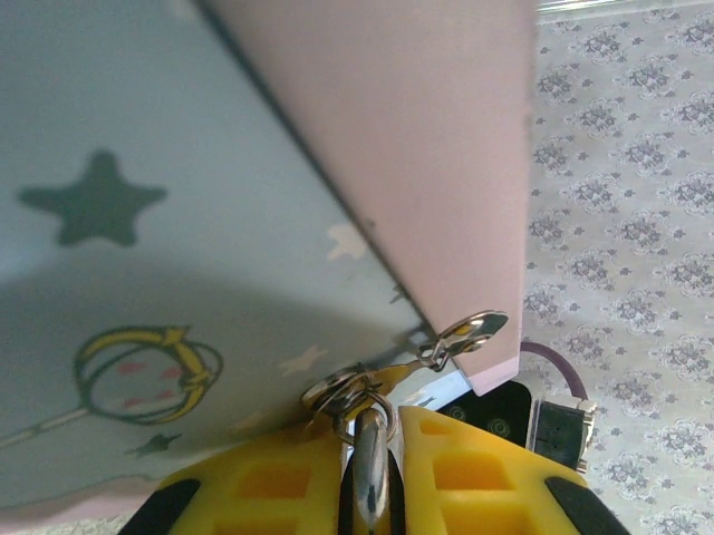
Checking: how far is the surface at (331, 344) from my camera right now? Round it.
In this image, the depth of the surface at (331, 344) is roughly 0.07 m.
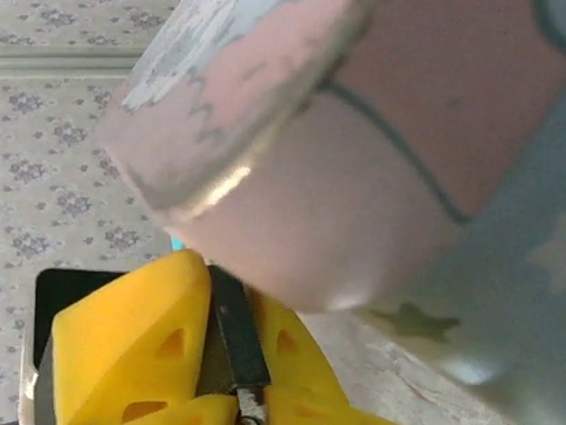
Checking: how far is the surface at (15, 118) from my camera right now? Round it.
In this image, the depth of the surface at (15, 118) is roughly 0.79 m.
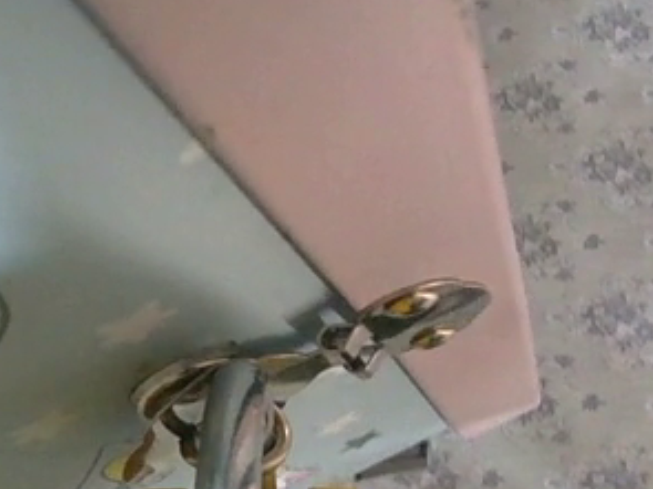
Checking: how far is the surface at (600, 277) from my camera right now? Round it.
In this image, the depth of the surface at (600, 277) is roughly 0.65 m.
